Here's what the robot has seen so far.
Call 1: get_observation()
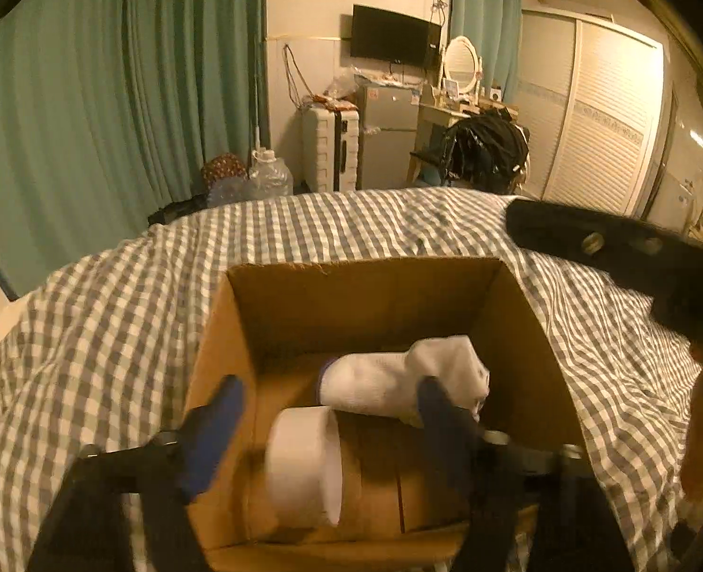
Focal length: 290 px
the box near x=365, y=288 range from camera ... 0.216 m
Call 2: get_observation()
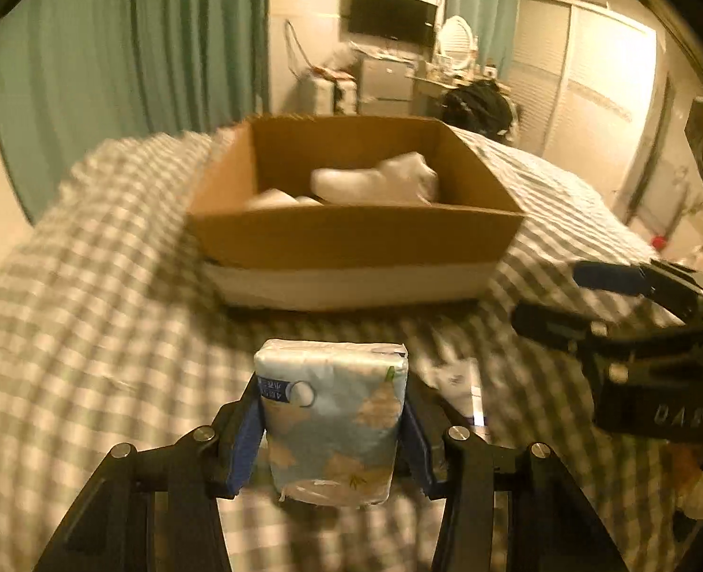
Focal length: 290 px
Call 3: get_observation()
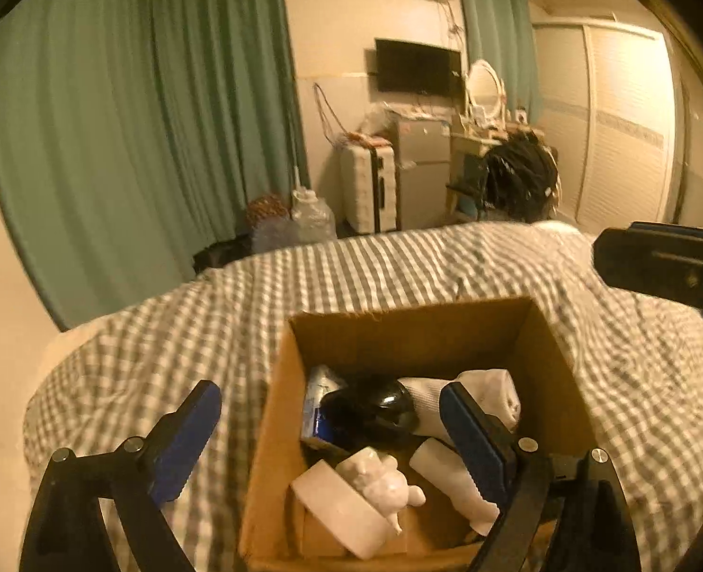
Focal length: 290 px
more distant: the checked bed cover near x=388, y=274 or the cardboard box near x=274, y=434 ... the checked bed cover
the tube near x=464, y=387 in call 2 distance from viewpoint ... 0.189 m
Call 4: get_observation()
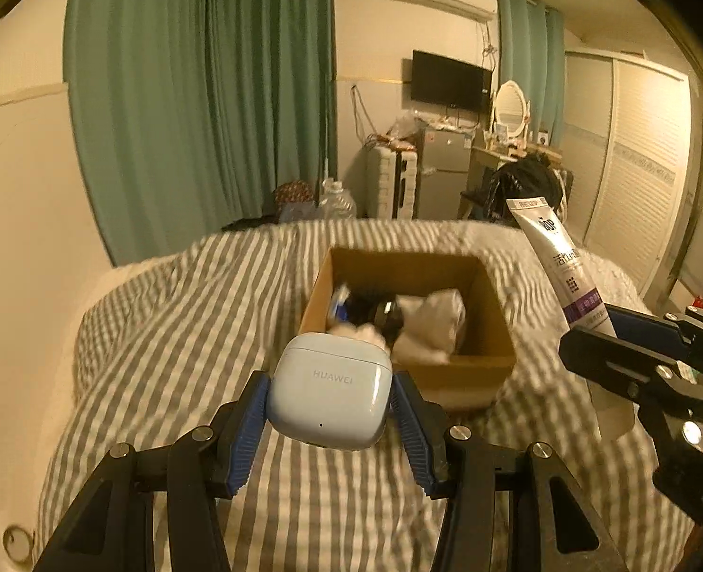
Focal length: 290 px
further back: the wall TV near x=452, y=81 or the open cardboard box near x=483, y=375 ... the wall TV
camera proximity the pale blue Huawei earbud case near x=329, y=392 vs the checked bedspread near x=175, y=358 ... the pale blue Huawei earbud case
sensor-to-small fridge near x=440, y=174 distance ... 1.915 m
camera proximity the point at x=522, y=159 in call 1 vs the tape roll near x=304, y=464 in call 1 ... the tape roll near x=304, y=464 in call 1
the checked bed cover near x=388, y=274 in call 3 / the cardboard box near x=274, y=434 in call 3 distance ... 0.292 m
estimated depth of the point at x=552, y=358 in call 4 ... 0.284 m
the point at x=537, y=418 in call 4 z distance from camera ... 0.232 m
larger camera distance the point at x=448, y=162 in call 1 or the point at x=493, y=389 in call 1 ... the point at x=448, y=162 in call 1
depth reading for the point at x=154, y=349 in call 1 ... 0.196 m
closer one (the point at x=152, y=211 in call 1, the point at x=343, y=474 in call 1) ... the point at x=343, y=474 in call 1
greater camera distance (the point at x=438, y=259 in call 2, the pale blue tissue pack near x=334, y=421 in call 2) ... the point at x=438, y=259 in call 2
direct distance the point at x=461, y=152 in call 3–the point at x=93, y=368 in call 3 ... 2.310 m
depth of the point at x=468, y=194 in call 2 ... 0.237 m
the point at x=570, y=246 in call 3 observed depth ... 0.478 m
